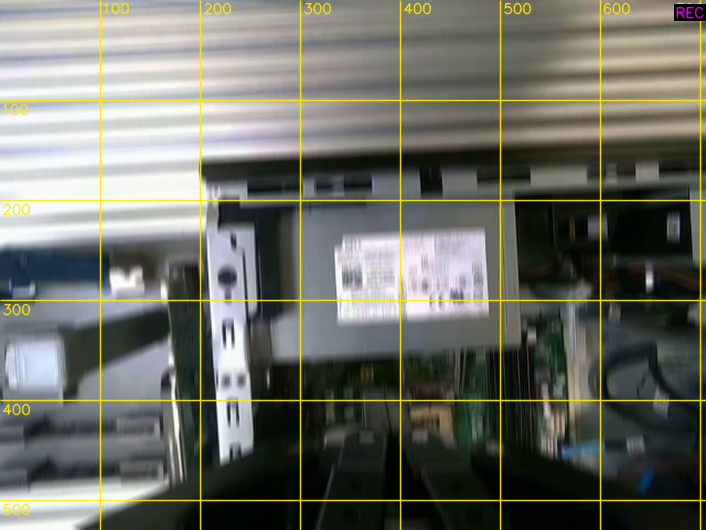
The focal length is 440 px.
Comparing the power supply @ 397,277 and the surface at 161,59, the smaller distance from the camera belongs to the power supply @ 397,277.
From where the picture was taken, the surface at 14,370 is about 24 centimeters away.
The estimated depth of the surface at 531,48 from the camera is 37 centimeters.
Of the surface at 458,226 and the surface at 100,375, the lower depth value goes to the surface at 458,226.
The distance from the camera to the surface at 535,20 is 37 centimeters.
